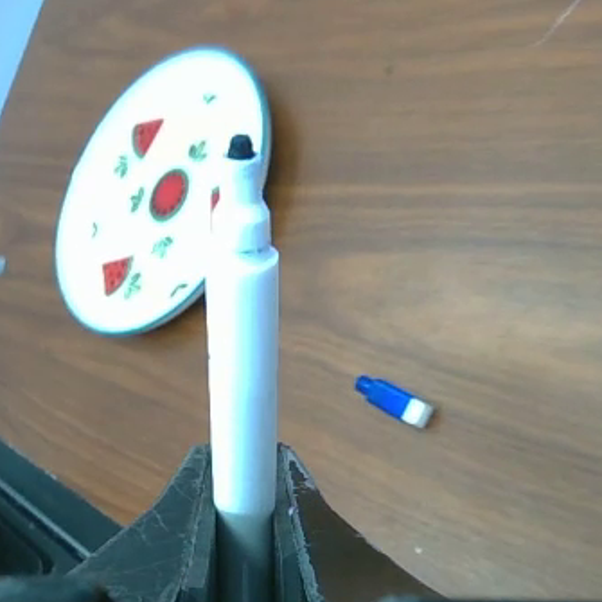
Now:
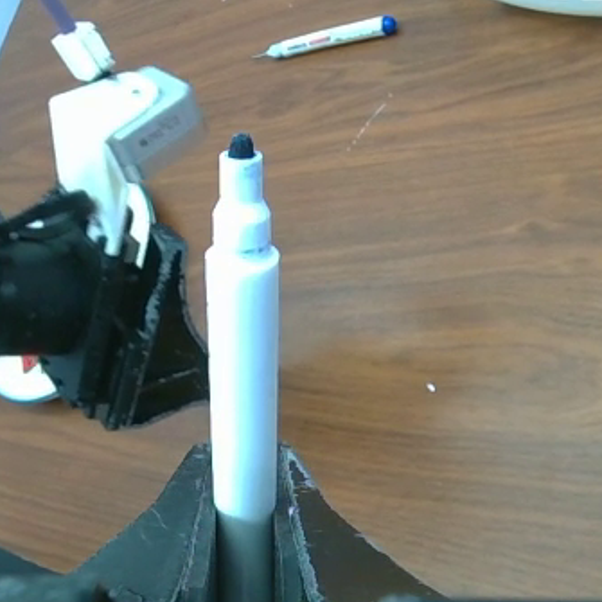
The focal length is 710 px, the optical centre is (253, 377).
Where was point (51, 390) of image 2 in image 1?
[133, 321]
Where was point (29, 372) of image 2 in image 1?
[111, 295]
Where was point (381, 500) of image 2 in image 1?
[550, 538]
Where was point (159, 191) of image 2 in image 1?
[275, 82]
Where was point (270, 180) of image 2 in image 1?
[424, 79]
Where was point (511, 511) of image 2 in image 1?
out of view
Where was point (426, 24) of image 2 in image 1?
out of view
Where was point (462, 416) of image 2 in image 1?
out of view
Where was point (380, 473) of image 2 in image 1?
[551, 502]
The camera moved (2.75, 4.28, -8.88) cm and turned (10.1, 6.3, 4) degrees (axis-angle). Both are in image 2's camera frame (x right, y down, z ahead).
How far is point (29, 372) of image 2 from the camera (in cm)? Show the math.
In image 1: (111, 295)
Lens distortion: small
Without the rotation = (111, 295) rotated by (-10.1, -6.3, -4) degrees = (27, 433)
Disparity in y = 433 − 372 = 61 px
Pixels from centre = 433 − 377 = 56 px
Depth = (focal length × move down − pixels from centre × move ahead) / disparity = (710 × 4.28 − 56 × (-8.88)) / 61 = (3038.8 − (-497.28)) / 61 = 3536.08 / 61 = 58.0 cm
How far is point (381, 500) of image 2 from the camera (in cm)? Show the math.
In image 1: (550, 538)
Lens distortion: small
Without the rotation = (550, 538) rotated by (-10.1, -6.3, -4) degrees = (490, 648)
Disparity in y = 648 − 500 = 148 px
Pixels from centre = 648 − 377 = 271 px
Depth = (focal length × move down − pixels from centre × move ahead) / disparity = (710 × 4.28 − 271 × (-8.88)) / 148 = (3038.8 − (-2406.48)) / 148 = 5445.28 / 148 = 36.8 cm
